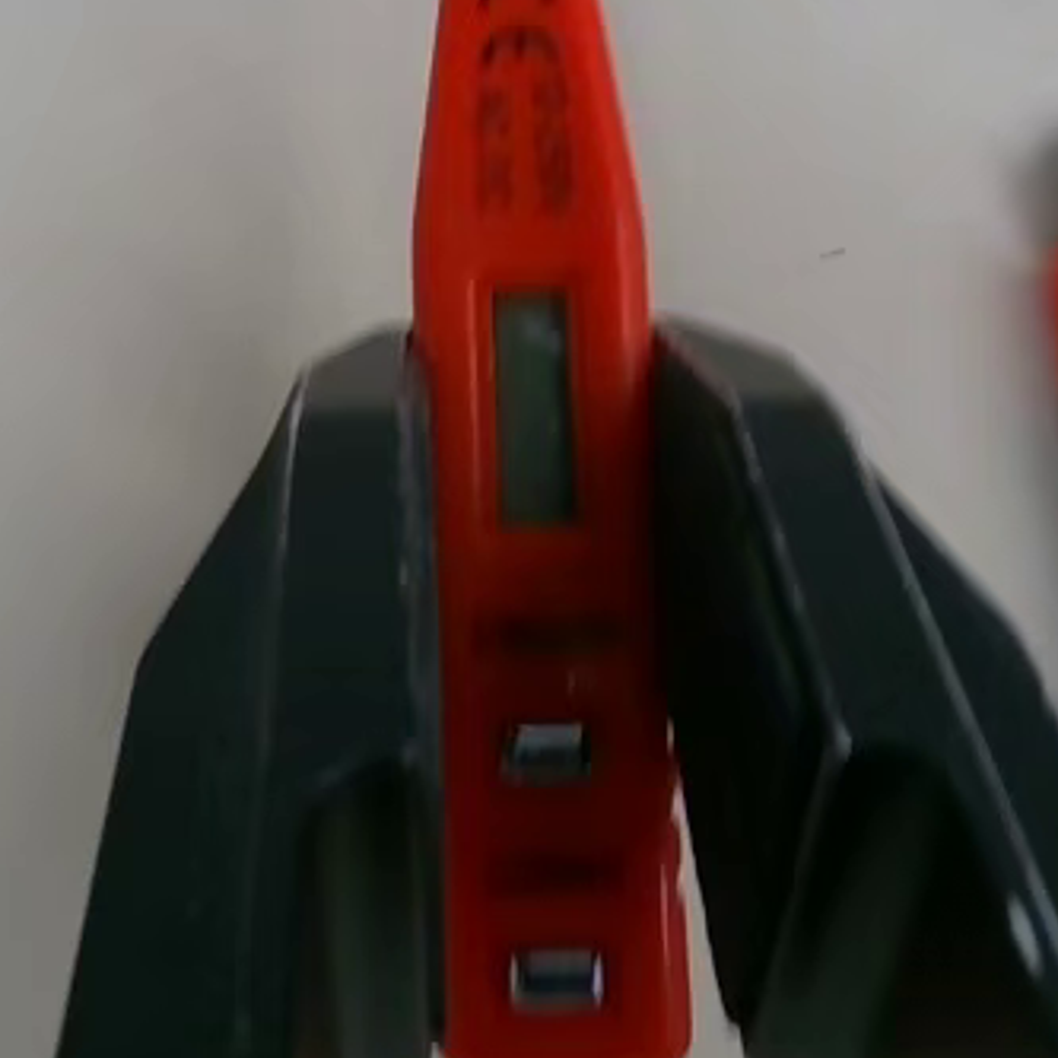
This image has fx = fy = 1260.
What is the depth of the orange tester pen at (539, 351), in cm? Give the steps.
True size ≈ 1.5 cm
Endpoints: (421, 356), (650, 347)
Size in the image = √((650 - 421)² + (356 - 347)²) = 229 px
Depth = focal length × true size / size in the image = 1260 × 1.5 / 229 = 8.3 cm
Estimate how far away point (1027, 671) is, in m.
0.06
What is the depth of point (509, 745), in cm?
8.0
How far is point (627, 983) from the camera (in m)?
0.08
